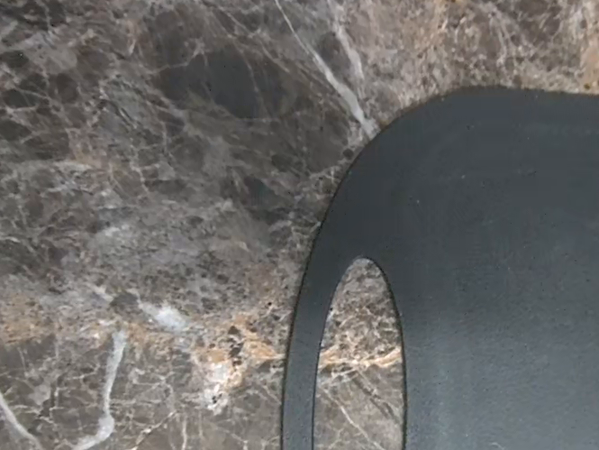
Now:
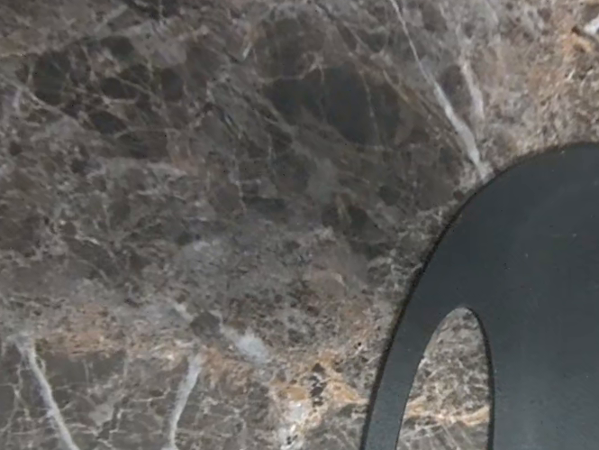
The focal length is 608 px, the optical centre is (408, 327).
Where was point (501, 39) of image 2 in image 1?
[372, 1]
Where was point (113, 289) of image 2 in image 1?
[36, 280]
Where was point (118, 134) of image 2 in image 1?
[24, 140]
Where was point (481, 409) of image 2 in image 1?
[393, 351]
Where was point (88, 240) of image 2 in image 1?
[9, 239]
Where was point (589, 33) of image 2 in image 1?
out of view
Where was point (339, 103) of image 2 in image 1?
[223, 83]
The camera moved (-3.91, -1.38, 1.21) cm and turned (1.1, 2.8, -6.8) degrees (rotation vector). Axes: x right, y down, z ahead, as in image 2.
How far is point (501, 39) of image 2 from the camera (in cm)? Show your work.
Same point in image 1: (372, 1)
Lens distortion: small, but non-square pixels can throw off triangulation
Estimated depth ≈ 19.0 cm
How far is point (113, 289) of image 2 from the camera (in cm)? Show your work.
Same point in image 1: (36, 280)
Lens distortion: small
With the camera's turn undone = (36, 280) rotated by (-1.1, -2.8, 6.8) degrees = (3, 244)
Parallax in x = 3 − 113 = -110 px
Pixels from centre = 3 − 408 = -405 px
Depth = (focal length × move right − pixels from centre × move ahead) / parallax = (608 × (-3.91) − (-405) × 1.21) / (-110) = (-2377.28 − (-490.05)) / (-110) = -1887.23 / (-110) = 17.2 cm
